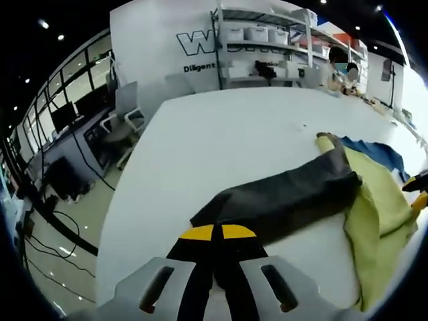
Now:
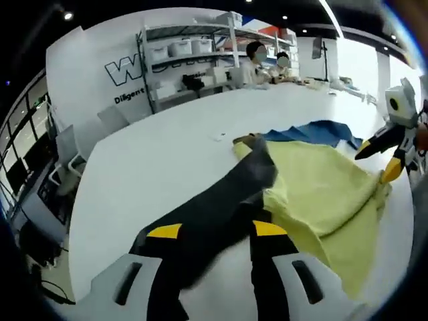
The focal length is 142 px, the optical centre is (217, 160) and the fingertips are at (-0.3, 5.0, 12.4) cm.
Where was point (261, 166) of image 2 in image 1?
[339, 163]
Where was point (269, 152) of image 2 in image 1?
[345, 153]
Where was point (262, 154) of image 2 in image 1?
[341, 153]
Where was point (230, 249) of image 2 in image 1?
[304, 230]
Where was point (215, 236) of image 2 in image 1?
[298, 213]
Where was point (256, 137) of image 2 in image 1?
[335, 137]
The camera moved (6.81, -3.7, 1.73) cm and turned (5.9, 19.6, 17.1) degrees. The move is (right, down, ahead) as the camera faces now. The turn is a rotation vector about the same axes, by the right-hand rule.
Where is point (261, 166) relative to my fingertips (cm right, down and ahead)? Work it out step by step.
In image 1: (339, 163)
Lens distortion: too large to triangulate
Depth by eye ≈ 23.6 cm
Right of the camera ≈ 7.7 cm
Down from the camera ≈ 1.0 cm
From the fingertips = (right, down, depth) - fingertips = (7.7, 1.0, 23.6) - (-0.3, 5.0, 12.4) = (8.0, -4.0, 11.2) cm
Between the fingers? no
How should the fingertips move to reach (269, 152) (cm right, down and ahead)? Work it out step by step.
In image 1: (345, 153)
Lens distortion: too large to triangulate
Depth by eye ≈ 28.7 cm
Right of the camera ≈ 11.0 cm
Down from the camera ≈ -1.8 cm
From the fingertips = (right, down, depth) - fingertips = (11.0, -1.8, 28.7) - (-0.3, 5.0, 12.4) = (11.3, -6.8, 16.3) cm
Between the fingers? no
